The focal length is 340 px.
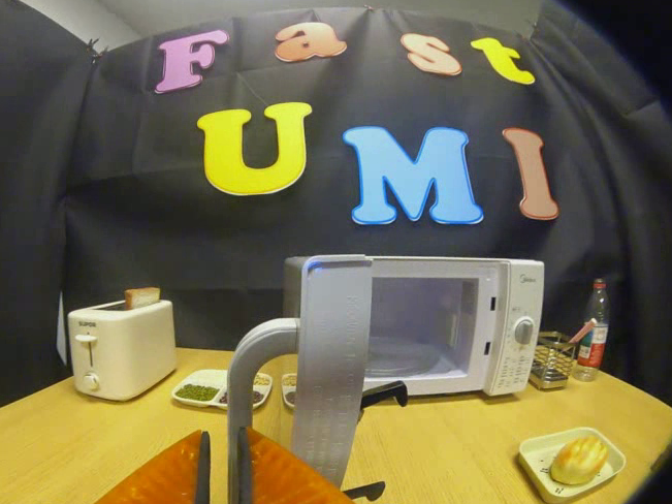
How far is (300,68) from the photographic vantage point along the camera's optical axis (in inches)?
34.56

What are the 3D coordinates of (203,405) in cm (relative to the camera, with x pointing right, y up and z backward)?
(-17.8, -25.1, -40.8)

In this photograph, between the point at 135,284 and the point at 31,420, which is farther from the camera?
the point at 135,284

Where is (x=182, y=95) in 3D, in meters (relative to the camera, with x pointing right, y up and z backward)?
(-0.409, 0.567, -0.855)

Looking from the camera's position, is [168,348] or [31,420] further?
[168,348]

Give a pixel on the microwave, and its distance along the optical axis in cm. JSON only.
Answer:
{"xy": [452, 325], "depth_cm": 57.3}

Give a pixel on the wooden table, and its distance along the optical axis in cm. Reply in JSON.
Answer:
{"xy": [50, 451], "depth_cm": 20.6}

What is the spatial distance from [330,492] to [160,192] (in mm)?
892

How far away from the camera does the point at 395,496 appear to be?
0.768 feet

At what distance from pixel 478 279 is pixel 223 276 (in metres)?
0.575

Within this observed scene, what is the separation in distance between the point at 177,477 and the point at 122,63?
136.5cm

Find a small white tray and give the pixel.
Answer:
(571, 464)

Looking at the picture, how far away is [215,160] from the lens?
819 millimetres

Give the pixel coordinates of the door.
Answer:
[334, 369]

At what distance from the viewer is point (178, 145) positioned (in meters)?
0.823

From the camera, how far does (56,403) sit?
0.329 m

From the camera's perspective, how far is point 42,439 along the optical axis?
224 millimetres

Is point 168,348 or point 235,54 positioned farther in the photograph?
point 235,54

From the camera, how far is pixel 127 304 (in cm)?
46.1

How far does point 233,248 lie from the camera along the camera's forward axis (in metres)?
0.792

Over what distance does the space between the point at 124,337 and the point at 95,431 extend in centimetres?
16.8
